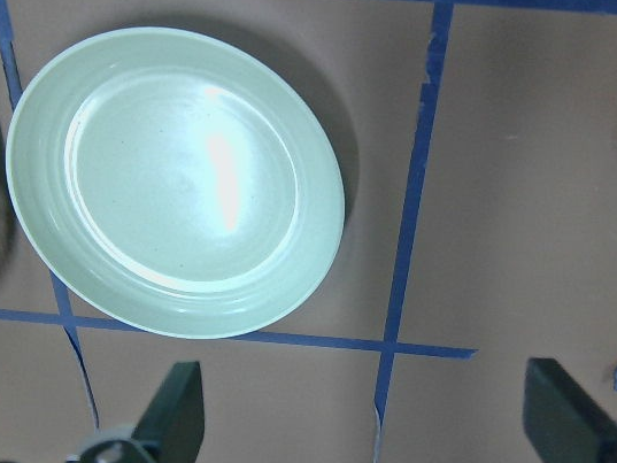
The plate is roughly 191 mm across.
